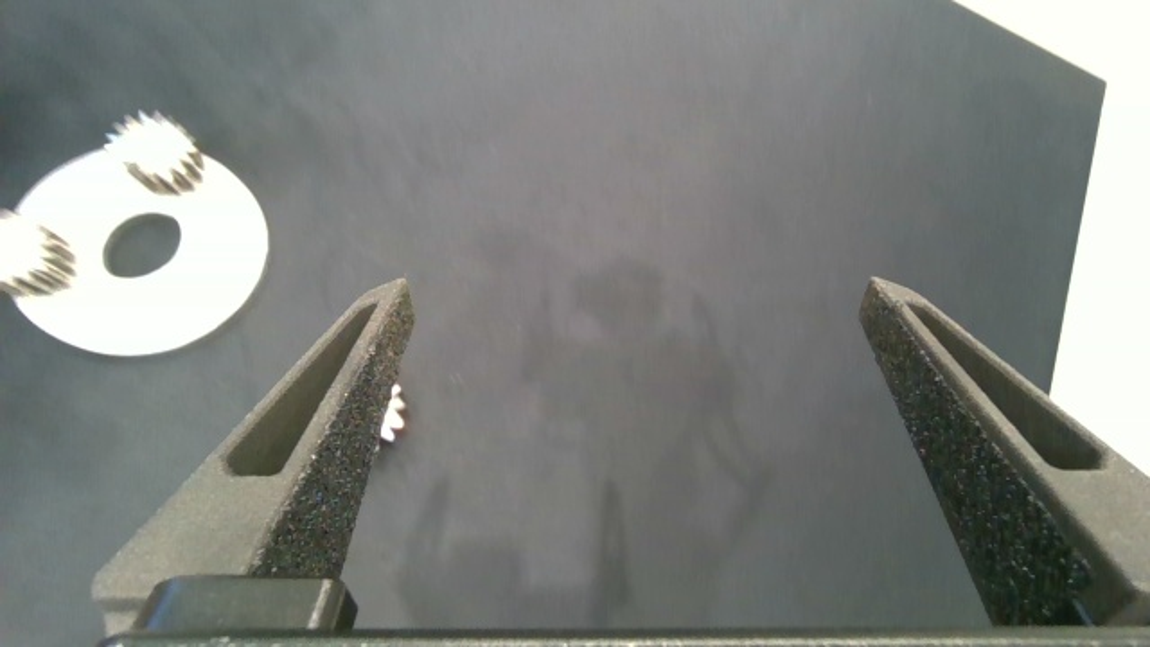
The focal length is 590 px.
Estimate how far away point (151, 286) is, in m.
0.353
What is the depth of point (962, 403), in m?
0.091
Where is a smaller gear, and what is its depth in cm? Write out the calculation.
Location: (150, 144)
Edge pixels: (136, 177), (180, 128)
Apparent span = sqrt((180 - 136)**2 + (177 - 128)**2) = 66 px
Physical span ~ 4.0 cm
Depth = focal length * physical span / apparent span = 590 * 4.0 / 66 = 35.8 cm
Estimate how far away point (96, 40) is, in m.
0.407
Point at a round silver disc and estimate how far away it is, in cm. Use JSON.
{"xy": [117, 315], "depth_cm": 34.5}
